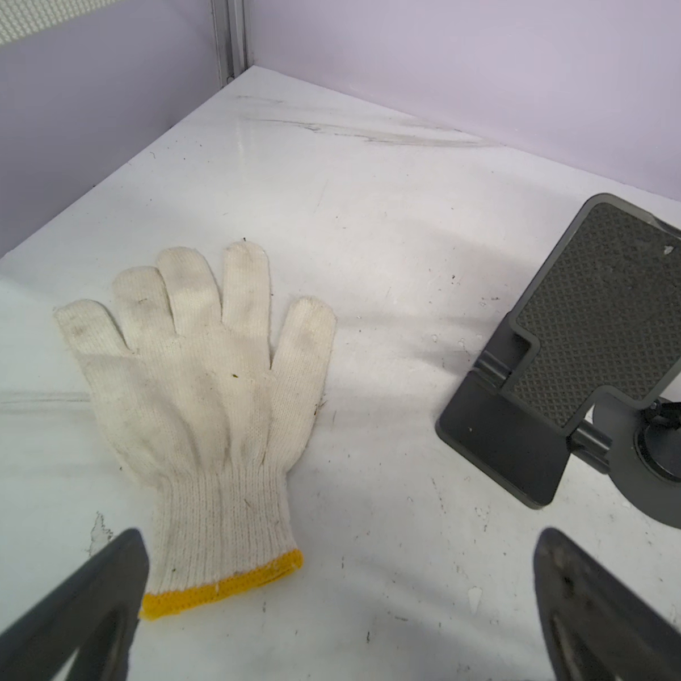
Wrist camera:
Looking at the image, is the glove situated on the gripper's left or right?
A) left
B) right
A
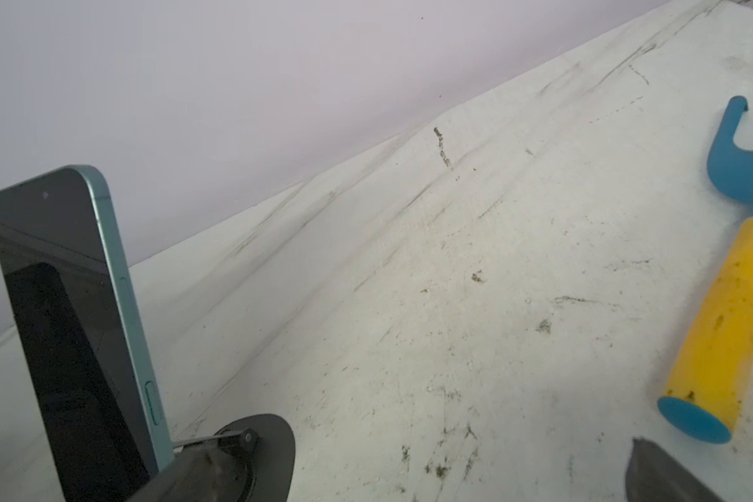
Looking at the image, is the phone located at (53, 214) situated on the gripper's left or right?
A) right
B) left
B
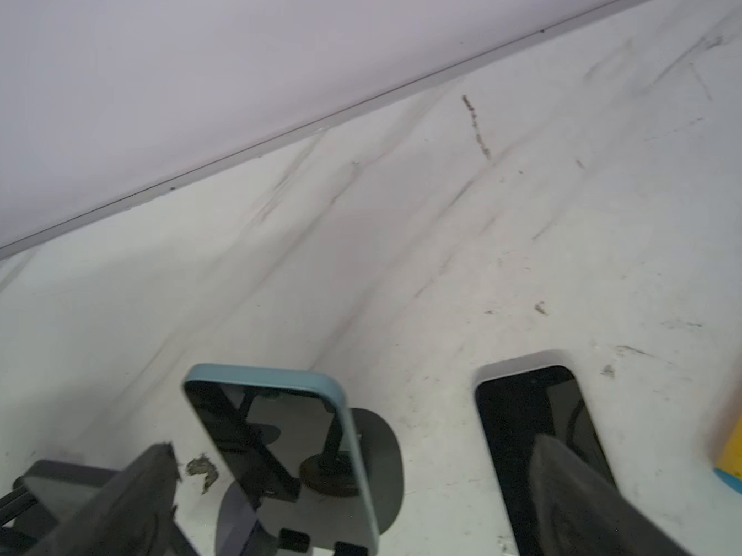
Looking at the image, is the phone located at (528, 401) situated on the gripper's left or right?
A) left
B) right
B
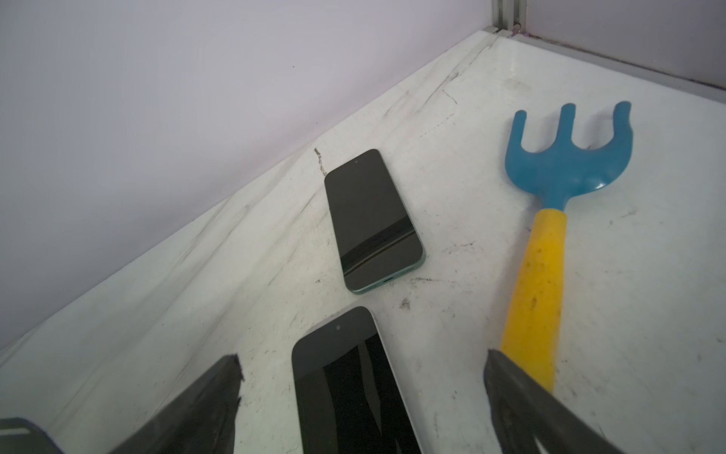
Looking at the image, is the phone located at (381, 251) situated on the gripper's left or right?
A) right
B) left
A
